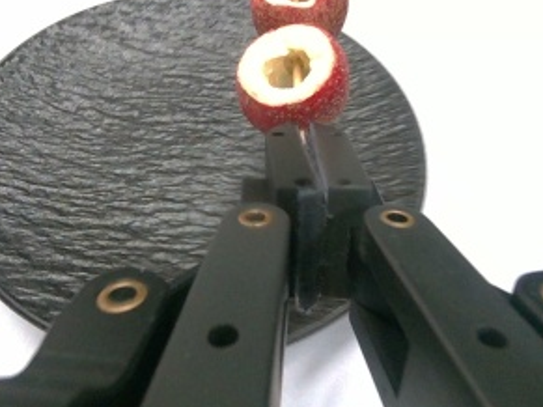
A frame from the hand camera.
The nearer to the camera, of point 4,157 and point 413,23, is point 4,157.
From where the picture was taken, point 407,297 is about 6 cm away.
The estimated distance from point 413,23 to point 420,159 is 15 cm.
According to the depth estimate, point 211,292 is 6 cm from the camera.
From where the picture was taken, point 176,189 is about 18 cm away.
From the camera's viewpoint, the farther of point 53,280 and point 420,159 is point 420,159.
